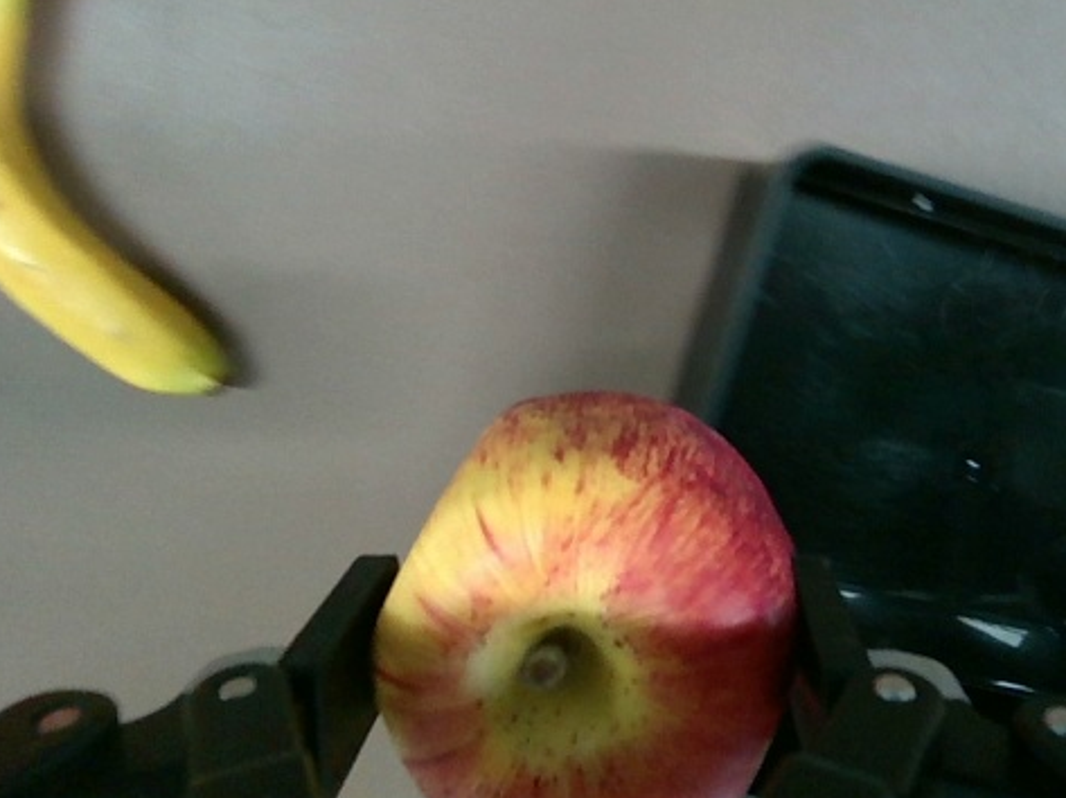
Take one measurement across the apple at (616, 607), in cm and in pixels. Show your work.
Physical size ≈ 6.3 cm
Edges: (384, 607), (794, 607)
Size in the image = 794 − 384 = 410 px
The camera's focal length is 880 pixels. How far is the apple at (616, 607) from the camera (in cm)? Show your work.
Distance from the camera = focal length × physical size ÷ size in the image = 880 × 6.3 ÷ 410 = 13.5 cm
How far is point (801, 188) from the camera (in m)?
0.383
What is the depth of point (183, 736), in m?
0.104
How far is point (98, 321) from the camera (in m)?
0.337
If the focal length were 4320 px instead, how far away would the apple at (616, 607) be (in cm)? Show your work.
Distance from the camera = focal length × physical size ÷ size in the image = 4320 × 6.3 ÷ 410 = 66.4 cm
